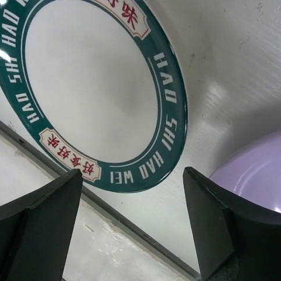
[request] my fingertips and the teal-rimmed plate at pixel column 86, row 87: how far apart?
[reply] It's 8.5 centimetres.
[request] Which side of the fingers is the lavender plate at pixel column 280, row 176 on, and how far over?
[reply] Roughly 10.5 centimetres right.
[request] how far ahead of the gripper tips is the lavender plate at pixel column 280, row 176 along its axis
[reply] 0.5 centimetres forward.
